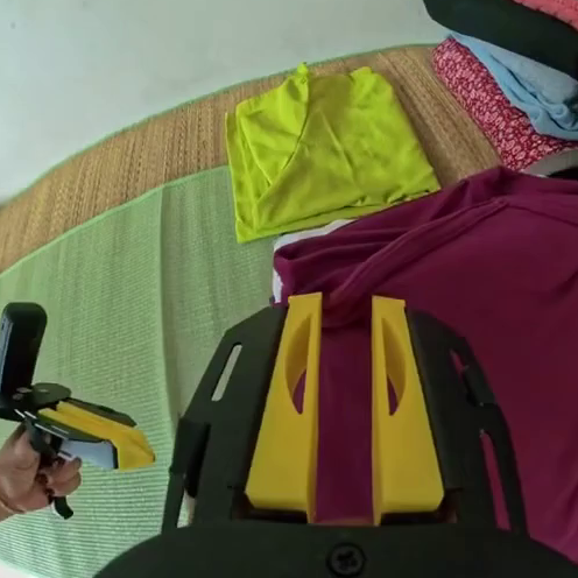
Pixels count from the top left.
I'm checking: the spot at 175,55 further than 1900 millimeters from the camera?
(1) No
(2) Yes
1
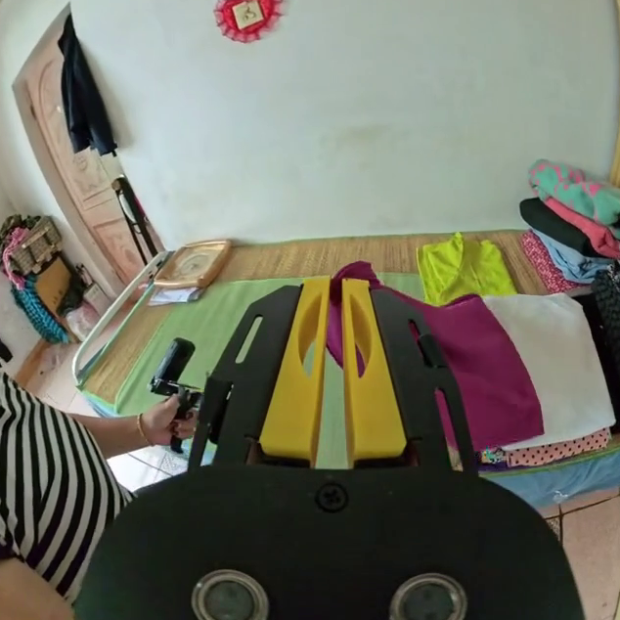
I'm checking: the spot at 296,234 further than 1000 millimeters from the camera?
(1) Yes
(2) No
1
